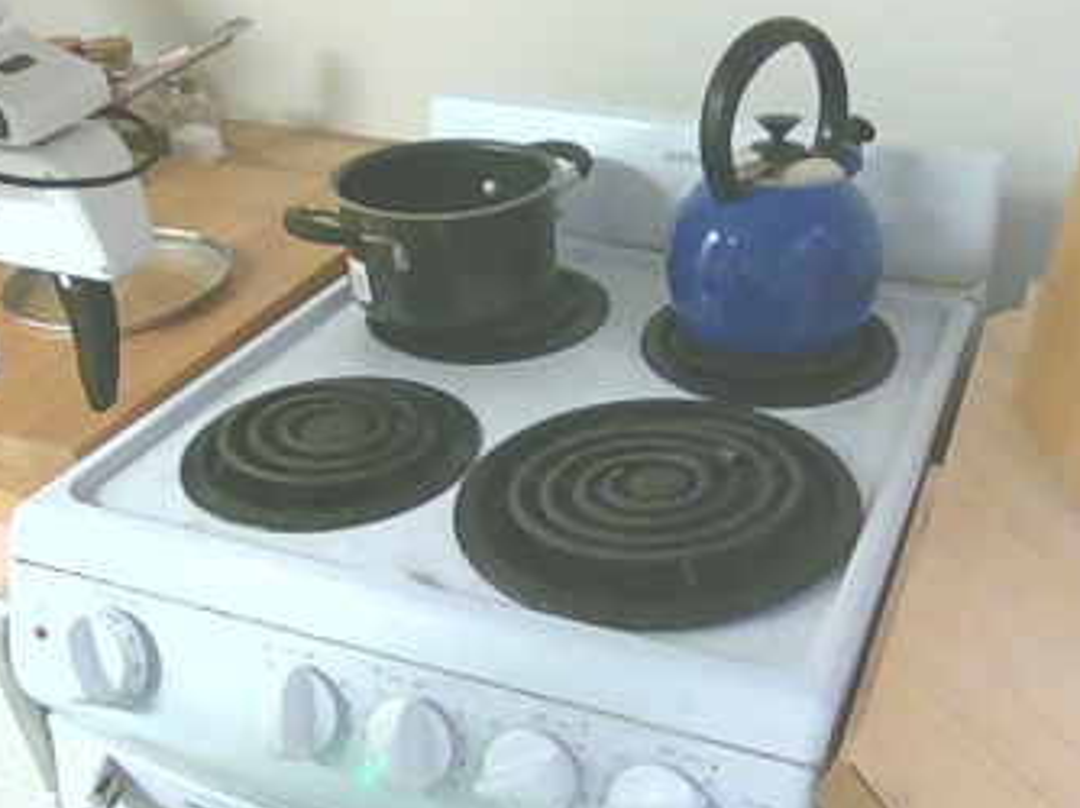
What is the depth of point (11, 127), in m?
0.60
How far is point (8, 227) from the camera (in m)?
0.66
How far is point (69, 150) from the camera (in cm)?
62.2
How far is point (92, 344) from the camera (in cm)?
70.6
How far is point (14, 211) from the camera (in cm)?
65.2
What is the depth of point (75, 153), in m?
0.62
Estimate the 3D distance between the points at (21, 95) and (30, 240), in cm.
8.6
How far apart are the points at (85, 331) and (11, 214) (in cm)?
7.3
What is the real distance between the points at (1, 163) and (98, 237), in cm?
5.8
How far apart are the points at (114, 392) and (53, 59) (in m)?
0.19
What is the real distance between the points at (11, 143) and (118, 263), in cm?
7.4
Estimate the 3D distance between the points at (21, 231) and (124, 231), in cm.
5.7
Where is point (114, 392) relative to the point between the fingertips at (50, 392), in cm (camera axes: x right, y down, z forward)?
4.5, 0.1, -1.5
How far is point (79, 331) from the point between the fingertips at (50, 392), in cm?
7.8
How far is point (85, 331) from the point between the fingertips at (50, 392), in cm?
8.0
